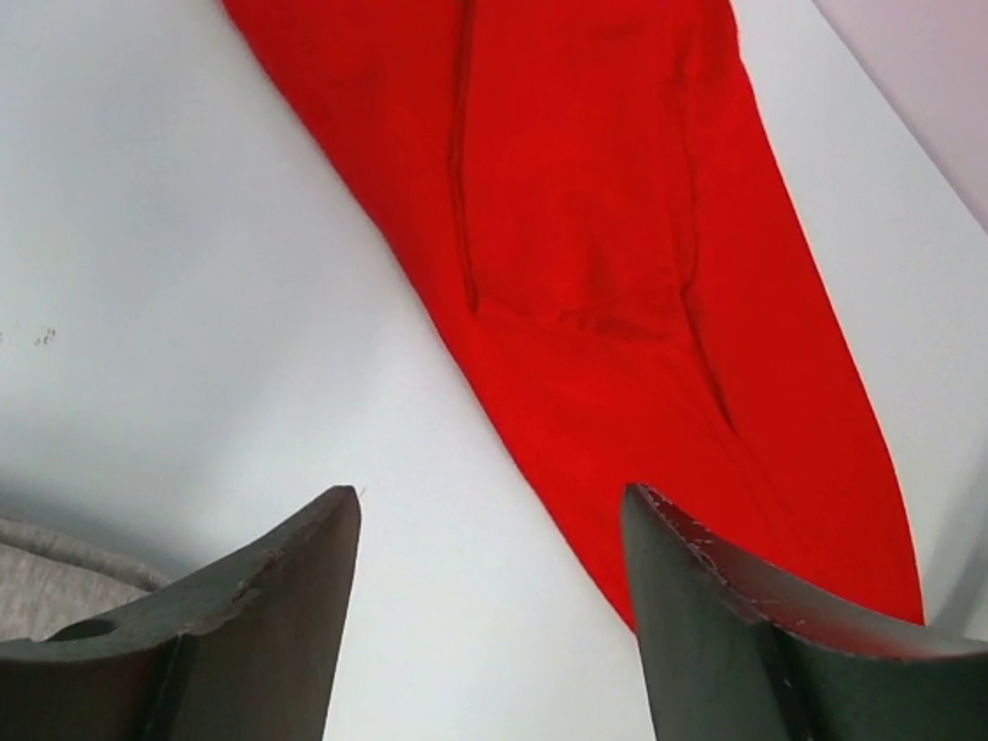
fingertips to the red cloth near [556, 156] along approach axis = 22.6 cm
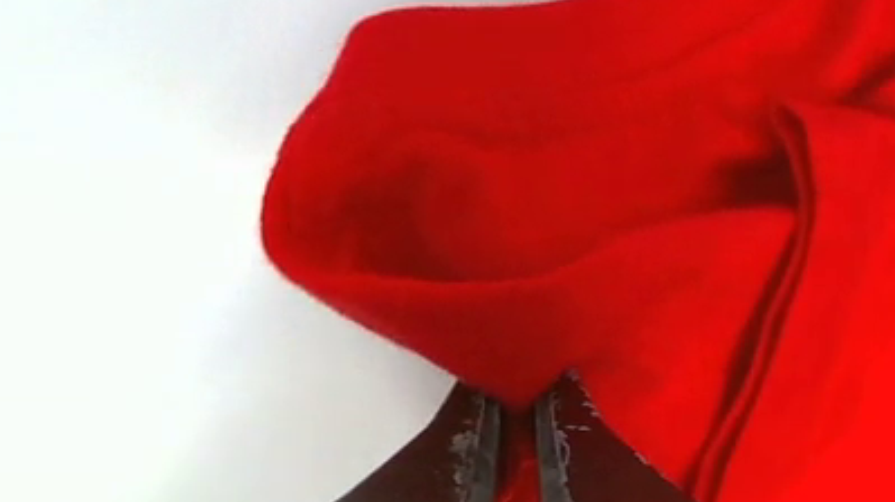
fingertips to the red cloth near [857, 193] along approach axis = 4.2 cm
